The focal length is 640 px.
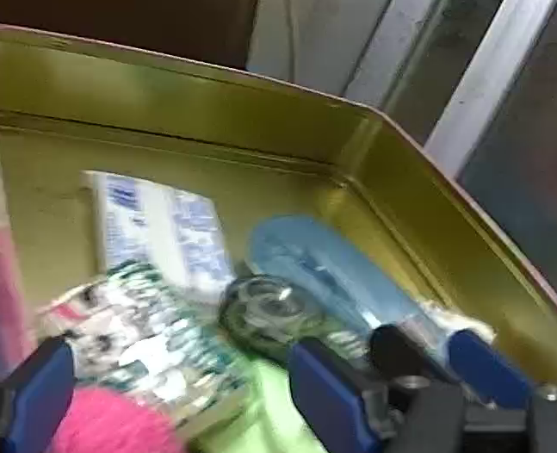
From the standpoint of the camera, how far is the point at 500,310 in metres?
0.391

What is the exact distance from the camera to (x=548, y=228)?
0.498 m

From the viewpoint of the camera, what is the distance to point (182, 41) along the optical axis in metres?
0.476

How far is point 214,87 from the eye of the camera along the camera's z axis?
42.3cm

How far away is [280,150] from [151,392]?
293mm

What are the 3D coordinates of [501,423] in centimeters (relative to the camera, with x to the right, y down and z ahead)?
(3.6, 3.1, 9.5)

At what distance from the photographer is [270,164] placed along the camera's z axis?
480 millimetres

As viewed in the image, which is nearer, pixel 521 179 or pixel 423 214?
pixel 423 214

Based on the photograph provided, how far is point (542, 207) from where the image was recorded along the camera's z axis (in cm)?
49.9

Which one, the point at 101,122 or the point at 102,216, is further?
the point at 101,122

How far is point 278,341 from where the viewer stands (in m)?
0.262

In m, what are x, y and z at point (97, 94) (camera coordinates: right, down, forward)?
(-0.113, -0.083, 0.386)

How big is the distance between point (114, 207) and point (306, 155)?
0.204 meters

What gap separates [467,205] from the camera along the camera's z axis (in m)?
0.423

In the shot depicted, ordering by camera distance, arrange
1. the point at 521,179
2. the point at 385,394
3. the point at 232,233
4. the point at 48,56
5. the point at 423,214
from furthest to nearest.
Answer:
1. the point at 521,179
2. the point at 423,214
3. the point at 232,233
4. the point at 48,56
5. the point at 385,394

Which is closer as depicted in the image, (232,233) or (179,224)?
(179,224)

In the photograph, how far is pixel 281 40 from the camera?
601 mm

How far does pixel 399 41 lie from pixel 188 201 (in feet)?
1.096

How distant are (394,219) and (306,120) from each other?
99mm

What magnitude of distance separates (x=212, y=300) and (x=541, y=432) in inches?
8.85

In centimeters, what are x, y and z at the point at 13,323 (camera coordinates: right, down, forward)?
(-7.6, 2.9, 17.4)

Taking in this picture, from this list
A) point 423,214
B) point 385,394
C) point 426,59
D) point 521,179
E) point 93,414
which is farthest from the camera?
point 426,59

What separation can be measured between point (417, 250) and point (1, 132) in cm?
29.4
